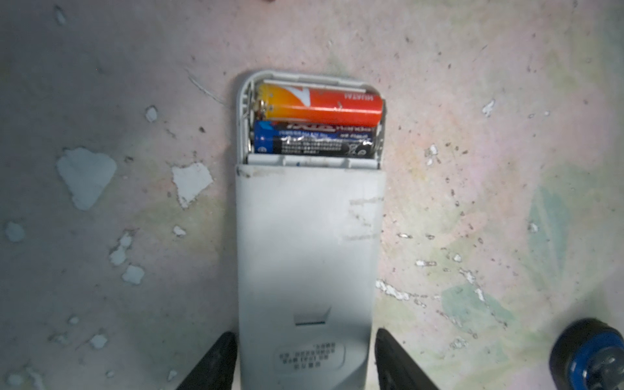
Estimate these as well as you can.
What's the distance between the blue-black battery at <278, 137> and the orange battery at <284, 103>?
0.01 meters
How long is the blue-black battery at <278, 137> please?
0.04 meters
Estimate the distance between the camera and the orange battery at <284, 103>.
0.07 meters
